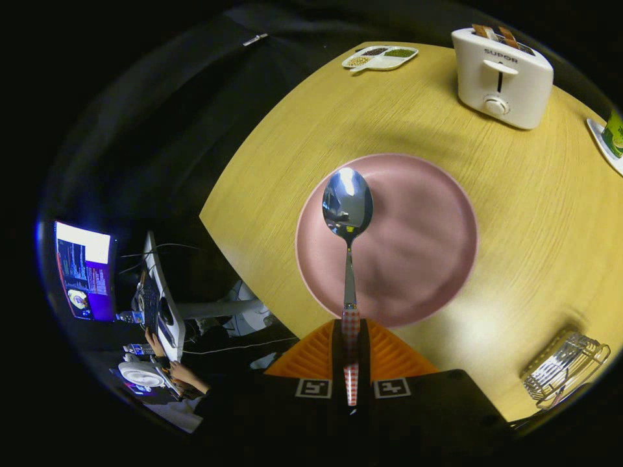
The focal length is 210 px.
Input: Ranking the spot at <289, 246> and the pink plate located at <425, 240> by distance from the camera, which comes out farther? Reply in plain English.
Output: Of the spot at <289, 246> and the pink plate located at <425, 240>, the one sitting further away is the spot at <289, 246>.
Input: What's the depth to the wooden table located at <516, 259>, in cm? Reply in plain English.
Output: From the viewpoint of this photo, the wooden table located at <516, 259> is 14.1 centimetres away.
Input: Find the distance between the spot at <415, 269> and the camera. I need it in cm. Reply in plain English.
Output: From where the picture was taken, the spot at <415, 269> is about 19.7 centimetres away.
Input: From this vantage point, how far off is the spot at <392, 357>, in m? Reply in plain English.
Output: Measured from the camera, the spot at <392, 357> is 0.083 metres away.
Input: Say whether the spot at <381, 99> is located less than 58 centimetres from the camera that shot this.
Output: yes
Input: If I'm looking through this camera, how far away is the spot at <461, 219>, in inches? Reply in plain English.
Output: Looking through the camera, the spot at <461, 219> is about 6.9 inches away.
